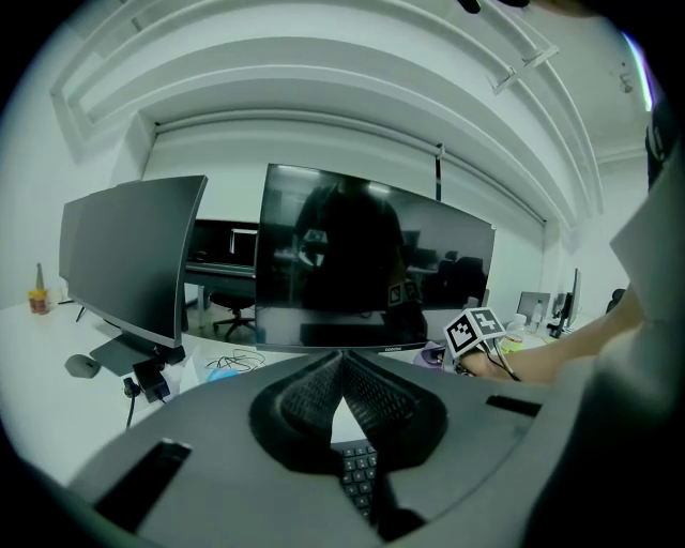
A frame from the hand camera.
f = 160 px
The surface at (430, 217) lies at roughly 331 millimeters from the camera.
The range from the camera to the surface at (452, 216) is 344 millimeters.
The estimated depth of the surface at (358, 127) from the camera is 678 millimeters.
